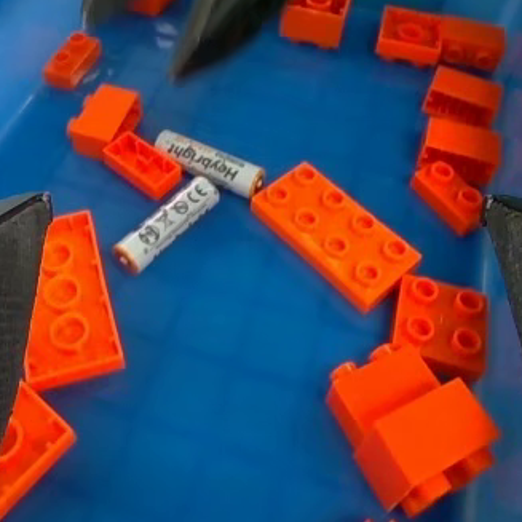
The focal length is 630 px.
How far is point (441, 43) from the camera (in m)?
0.301
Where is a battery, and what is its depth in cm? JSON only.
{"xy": [198, 197], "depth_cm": 24.1}
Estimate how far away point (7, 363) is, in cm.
8.0
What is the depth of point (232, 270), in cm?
23.2
